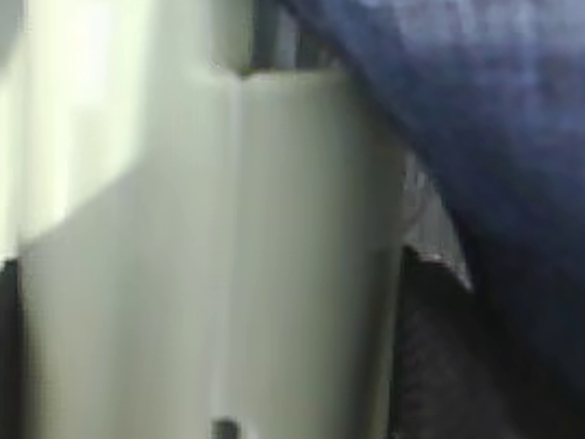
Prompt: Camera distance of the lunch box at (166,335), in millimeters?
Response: 98 millimeters

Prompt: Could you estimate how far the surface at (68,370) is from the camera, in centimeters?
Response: 10.3 centimeters

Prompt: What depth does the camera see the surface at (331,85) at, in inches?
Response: 3.7 inches

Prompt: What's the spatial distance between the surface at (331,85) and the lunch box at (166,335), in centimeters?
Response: 2.7 centimeters

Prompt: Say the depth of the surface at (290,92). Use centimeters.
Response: 9.3 centimeters

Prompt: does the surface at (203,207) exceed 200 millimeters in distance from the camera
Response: no

